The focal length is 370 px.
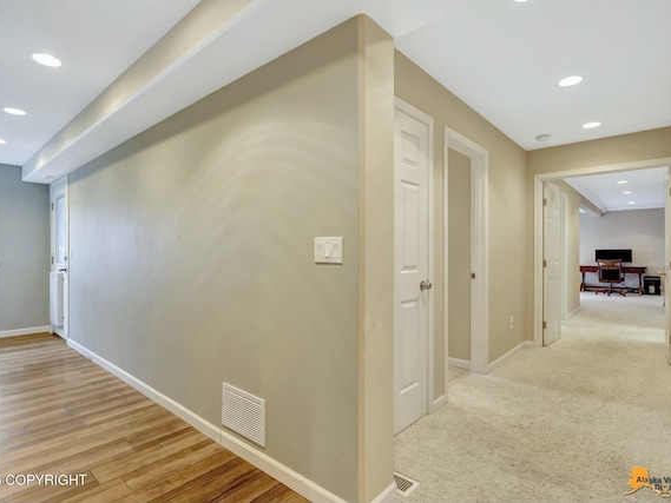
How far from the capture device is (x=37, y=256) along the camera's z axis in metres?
5.51

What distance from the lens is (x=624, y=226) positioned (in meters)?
11.2

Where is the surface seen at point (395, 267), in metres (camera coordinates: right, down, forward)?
(0.37, 0.10, 2.32)

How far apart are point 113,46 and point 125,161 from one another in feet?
4.39

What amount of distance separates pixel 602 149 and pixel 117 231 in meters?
5.09

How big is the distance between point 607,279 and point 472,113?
985 cm

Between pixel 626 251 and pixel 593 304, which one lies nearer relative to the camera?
pixel 593 304

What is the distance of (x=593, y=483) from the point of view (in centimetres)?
189

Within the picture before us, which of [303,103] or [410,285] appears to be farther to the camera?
[410,285]

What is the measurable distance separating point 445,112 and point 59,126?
3672mm

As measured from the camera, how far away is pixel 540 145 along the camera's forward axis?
4.31 m

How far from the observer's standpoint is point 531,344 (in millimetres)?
4449

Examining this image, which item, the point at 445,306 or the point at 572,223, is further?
the point at 572,223

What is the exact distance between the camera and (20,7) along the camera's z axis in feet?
6.42

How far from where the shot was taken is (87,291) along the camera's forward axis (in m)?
4.13

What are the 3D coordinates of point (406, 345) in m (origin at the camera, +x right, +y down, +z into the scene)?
(0.46, 0.62, 2.45)

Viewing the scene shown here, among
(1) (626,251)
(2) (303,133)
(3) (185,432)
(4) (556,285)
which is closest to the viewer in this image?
(2) (303,133)

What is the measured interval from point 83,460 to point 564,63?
3885mm

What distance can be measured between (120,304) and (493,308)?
3539 mm

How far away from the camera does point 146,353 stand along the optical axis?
3.14m

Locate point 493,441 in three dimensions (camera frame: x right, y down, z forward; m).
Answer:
(0.97, 1.17, 2.30)

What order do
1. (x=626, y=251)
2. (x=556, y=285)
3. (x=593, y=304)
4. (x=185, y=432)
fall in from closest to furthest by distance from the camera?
(x=185, y=432) < (x=556, y=285) < (x=593, y=304) < (x=626, y=251)

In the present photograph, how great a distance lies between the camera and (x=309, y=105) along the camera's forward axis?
1.84m
